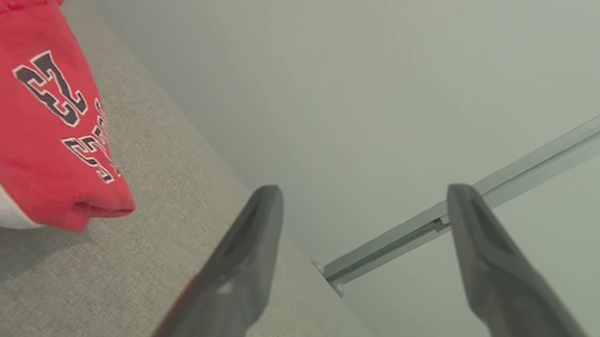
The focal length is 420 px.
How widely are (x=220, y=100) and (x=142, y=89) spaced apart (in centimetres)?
32.0

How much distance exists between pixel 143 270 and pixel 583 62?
696 millimetres

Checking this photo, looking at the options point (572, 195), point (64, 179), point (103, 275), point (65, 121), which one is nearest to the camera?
point (64, 179)

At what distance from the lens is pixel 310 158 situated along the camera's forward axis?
73.5cm

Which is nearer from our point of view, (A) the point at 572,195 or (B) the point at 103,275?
(B) the point at 103,275

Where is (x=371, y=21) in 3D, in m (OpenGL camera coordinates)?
(0.110, 0.228, -0.634)

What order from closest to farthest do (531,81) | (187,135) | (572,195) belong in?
(187,135) → (531,81) → (572,195)

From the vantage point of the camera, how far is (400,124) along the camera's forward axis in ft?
2.269

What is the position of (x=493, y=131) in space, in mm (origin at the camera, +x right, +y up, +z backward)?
(333, 64, -678)

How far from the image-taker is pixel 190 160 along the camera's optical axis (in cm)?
39.1

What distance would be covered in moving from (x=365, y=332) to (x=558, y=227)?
483mm

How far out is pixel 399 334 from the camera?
881mm

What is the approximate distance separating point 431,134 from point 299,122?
0.740 feet

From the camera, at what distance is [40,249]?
0.226m

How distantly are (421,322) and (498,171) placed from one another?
37.4 centimetres

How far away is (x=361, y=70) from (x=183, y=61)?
280 mm

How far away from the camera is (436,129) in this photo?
0.688 meters

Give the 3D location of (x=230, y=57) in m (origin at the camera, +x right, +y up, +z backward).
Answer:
(-0.106, 0.175, -0.682)

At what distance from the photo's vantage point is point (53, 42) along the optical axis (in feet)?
0.705

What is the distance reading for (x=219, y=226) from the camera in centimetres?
36.5

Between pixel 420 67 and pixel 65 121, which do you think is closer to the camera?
pixel 65 121

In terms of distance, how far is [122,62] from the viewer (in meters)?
0.393

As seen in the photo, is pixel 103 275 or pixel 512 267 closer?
pixel 512 267
